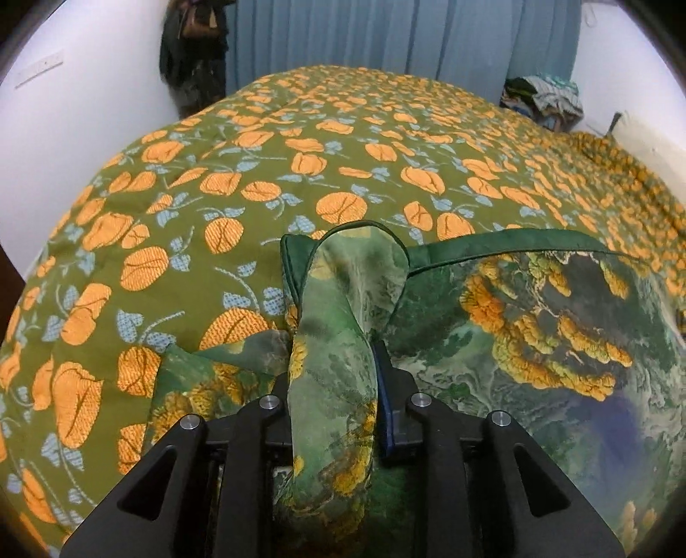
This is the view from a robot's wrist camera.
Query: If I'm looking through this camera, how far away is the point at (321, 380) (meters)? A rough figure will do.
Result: About 0.08 meters from the camera.
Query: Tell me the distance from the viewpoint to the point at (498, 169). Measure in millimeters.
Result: Roughly 295 millimeters from the viewpoint.
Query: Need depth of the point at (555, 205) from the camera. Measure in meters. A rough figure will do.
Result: I'd estimate 0.26 meters.
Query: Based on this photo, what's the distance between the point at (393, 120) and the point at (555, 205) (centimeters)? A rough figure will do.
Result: I get 29 centimeters.
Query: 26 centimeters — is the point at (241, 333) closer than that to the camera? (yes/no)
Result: Yes.
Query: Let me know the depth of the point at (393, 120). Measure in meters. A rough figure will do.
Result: The depth is 0.38 meters.
